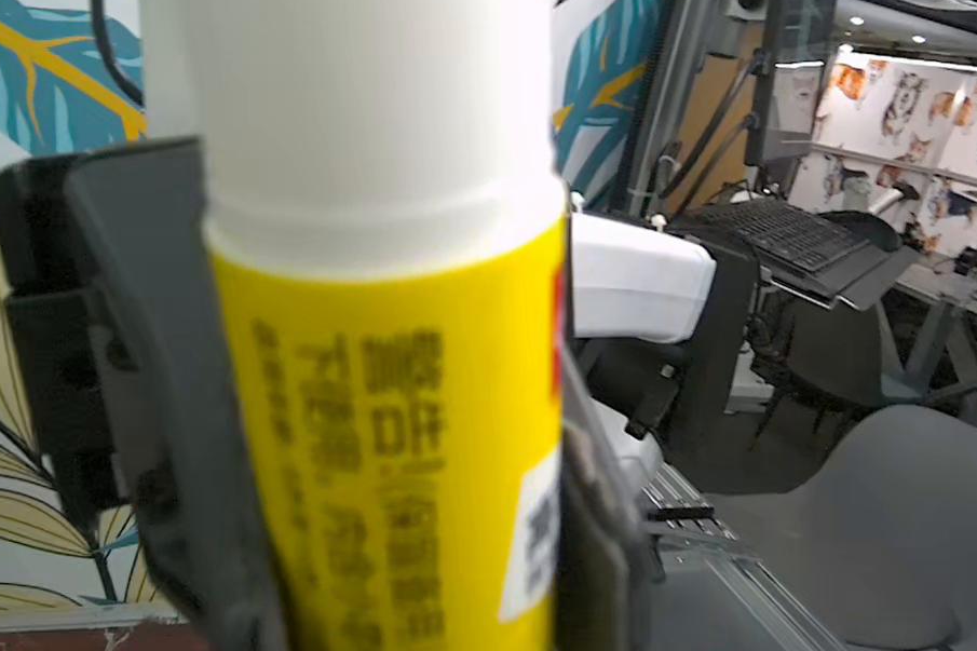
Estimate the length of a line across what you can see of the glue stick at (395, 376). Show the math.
Real size ≈ 2.1 cm
Endpoints: (236, 388), (557, 365)
Size in the image = √((557 - 236)² + (388 - 365)²) = 322 px
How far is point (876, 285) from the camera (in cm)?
68.5
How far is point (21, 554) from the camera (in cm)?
64.9
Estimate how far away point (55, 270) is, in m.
0.115
